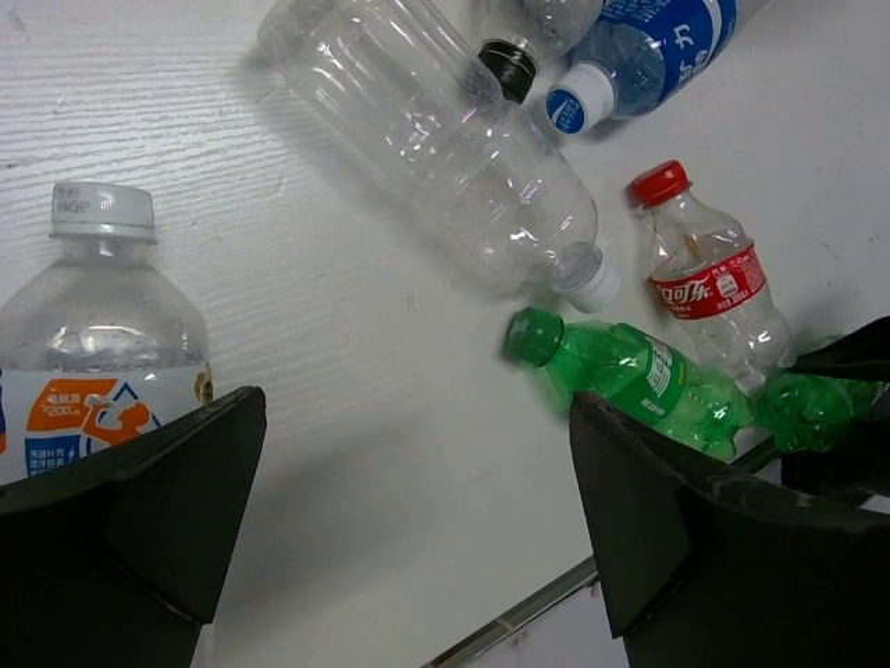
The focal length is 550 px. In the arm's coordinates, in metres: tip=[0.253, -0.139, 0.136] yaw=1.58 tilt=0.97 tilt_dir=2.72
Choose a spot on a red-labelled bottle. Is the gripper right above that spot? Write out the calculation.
Red-labelled bottle: at (705, 270)
Going straight down, the gripper lands at: (289, 365)
Error right in the image ≈ 0.244 m
Error up in the image ≈ 0.053 m
Image right, in the arm's axes = (cos(yaw), sin(yaw)) = (cos(1.58), sin(1.58)) = (-0.009, 1.000)
Image up, in the arm's axes = (-sin(yaw), cos(yaw)) = (-1.000, -0.009)
Move = error right * image right + error up * image up = 0.244 * (-0.009, 1.000) + 0.053 * (-1.000, -0.009) = (-0.055, 0.244) m
Target = tip + move = (0.253, -0.139) + (-0.055, 0.244) = (0.198, 0.105) m
Distance to move = sqrt((-0.055)^2 + 0.244^2) = 0.250 m
Lined up (within 0.02 m)? 0.250 >= 0.02, so no
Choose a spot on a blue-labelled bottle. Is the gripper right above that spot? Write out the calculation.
Blue-labelled bottle: at (647, 48)
Going straight down, the gripper lands at: (289, 365)
Error right in the image ≈ 0.166 m
Error up in the image ≈ 0.161 m
Image right, in the arm's axes = (cos(yaw), sin(yaw)) = (cos(1.58), sin(1.58)) = (-0.009, 1.000)
Image up, in the arm's axes = (-sin(yaw), cos(yaw)) = (-1.000, -0.009)
Move = error right * image right + error up * image up = 0.166 * (-0.009, 1.000) + 0.161 * (-1.000, -0.009) = (-0.162, 0.165) m
Target = tip + move = (0.253, -0.139) + (-0.162, 0.165) = (0.091, 0.026) m
Distance to move = sqrt((-0.162)^2 + 0.165^2) = 0.231 m
Lined up (within 0.02 m)? 0.231 >= 0.02, so no
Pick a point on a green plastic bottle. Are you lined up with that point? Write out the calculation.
Green plastic bottle: at (690, 402)
Going straight down, the gripper lands at: (289, 365)
Error right in the image ≈ 0.219 m
Error up in the image ≈ -0.026 m
Image right, in the arm's axes = (cos(yaw), sin(yaw)) = (cos(1.58), sin(1.58)) = (-0.009, 1.000)
Image up, in the arm's axes = (-sin(yaw), cos(yaw)) = (-1.000, -0.009)
Move = error right * image right + error up * image up = 0.219 * (-0.009, 1.000) + (-0.026) * (-1.000, -0.009) = (0.024, 0.219) m
Target = tip + move = (0.253, -0.139) + (0.024, 0.219) = (0.277, 0.080) m
Distance to move = sqrt(0.024^2 + 0.219^2) = 0.220 m
Lined up (within 0.02 m)? 0.220 >= 0.02, so no
